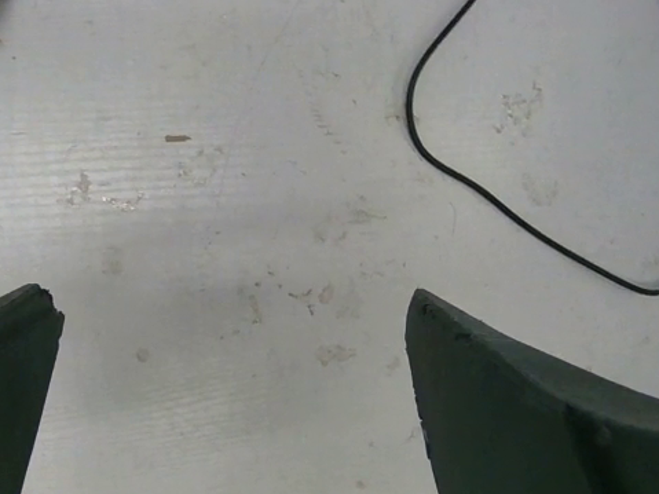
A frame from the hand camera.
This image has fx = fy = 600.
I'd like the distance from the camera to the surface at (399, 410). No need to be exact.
~34 centimetres.
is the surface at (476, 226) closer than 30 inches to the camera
Yes.
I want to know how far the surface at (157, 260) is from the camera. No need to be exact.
~29 centimetres.
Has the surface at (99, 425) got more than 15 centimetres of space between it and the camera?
Yes.
